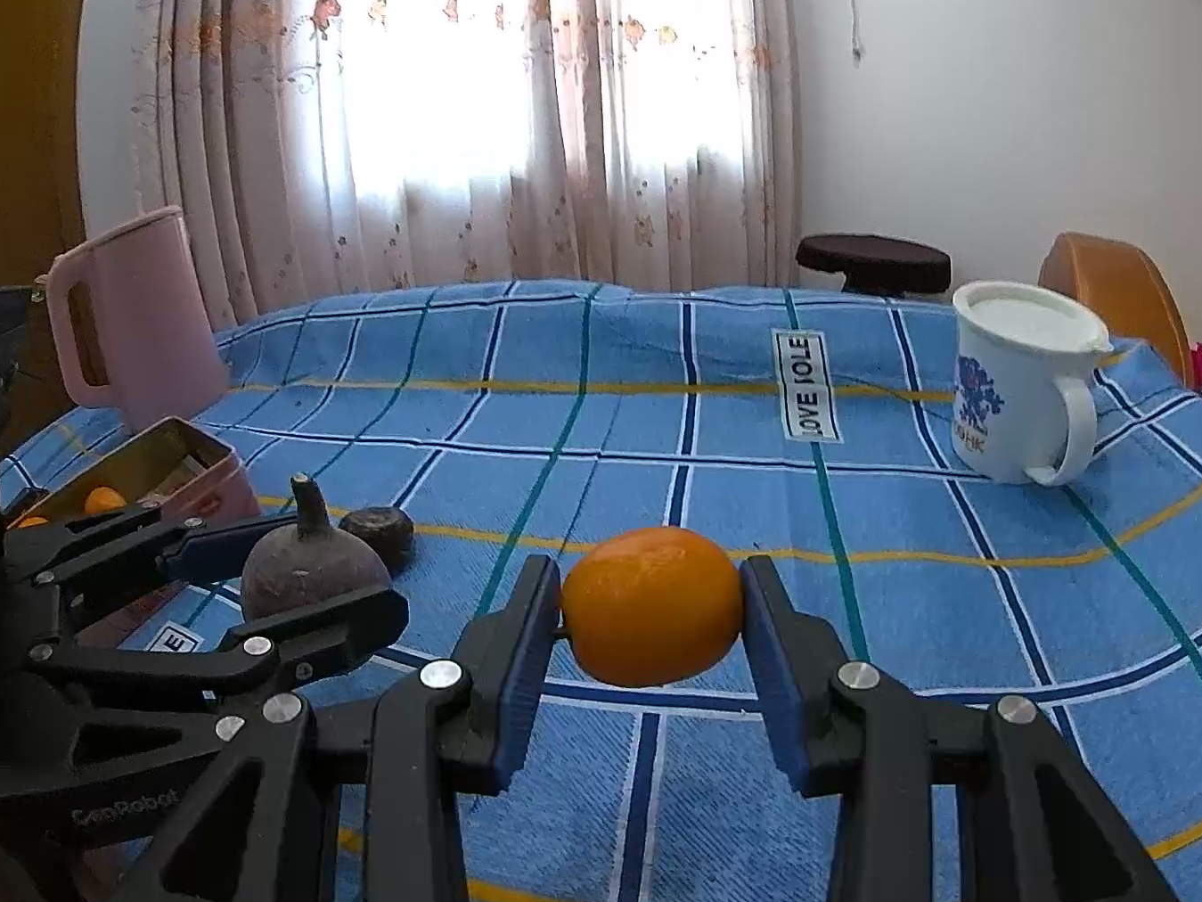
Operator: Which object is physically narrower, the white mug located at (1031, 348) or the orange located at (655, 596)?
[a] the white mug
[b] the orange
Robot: b
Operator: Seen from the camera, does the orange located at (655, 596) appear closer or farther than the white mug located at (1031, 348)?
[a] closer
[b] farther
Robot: a
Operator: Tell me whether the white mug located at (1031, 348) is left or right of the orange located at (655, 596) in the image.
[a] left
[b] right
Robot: b
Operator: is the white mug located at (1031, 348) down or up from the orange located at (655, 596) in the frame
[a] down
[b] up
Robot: b
